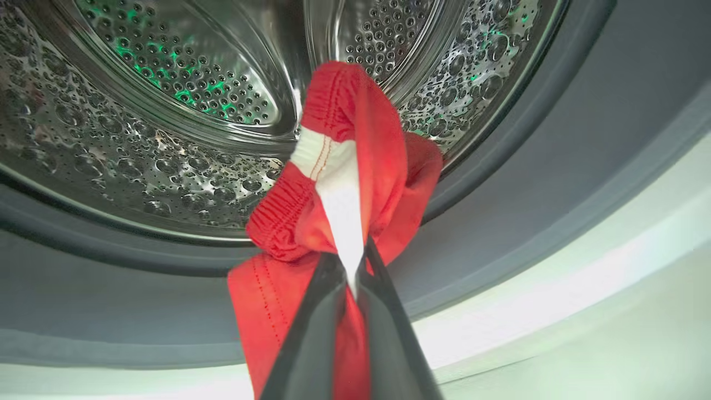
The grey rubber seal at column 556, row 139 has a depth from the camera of 10.9 cm.
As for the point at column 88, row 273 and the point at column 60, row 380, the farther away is the point at column 88, row 273.
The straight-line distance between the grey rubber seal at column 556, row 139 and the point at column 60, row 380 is 23.8 cm.
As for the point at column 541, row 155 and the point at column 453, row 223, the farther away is the point at column 453, row 223.
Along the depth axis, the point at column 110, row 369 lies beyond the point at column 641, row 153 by 4.0 cm.
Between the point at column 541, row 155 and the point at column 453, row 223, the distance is 5.6 cm.
